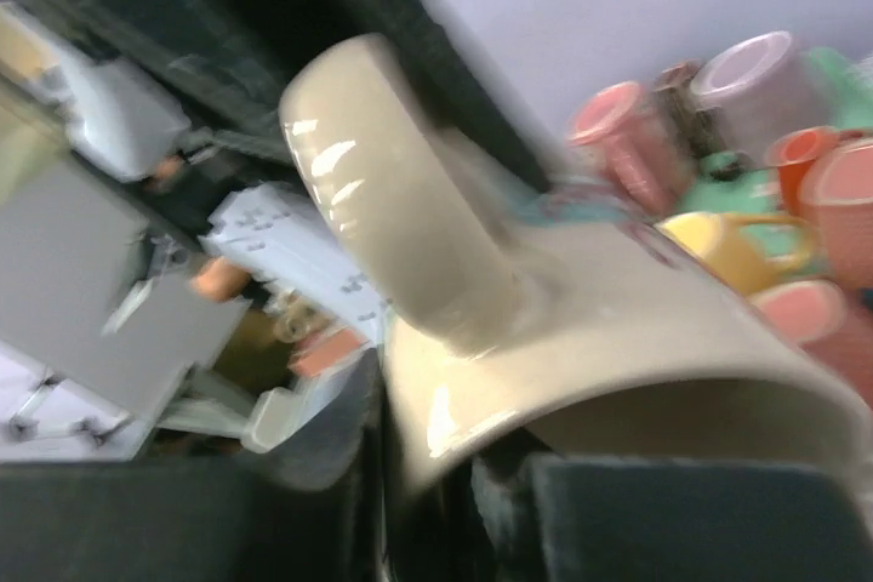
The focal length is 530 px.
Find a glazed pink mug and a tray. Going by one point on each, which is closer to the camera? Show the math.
Glazed pink mug: pixel (623, 142), depth ≈ 50.4 cm
Tray: pixel (862, 109), depth ≈ 44.1 cm
Depths: 44.1 < 50.4
Answer: tray
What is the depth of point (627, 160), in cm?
50.6
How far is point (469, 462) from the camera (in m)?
0.081
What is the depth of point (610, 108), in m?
0.520
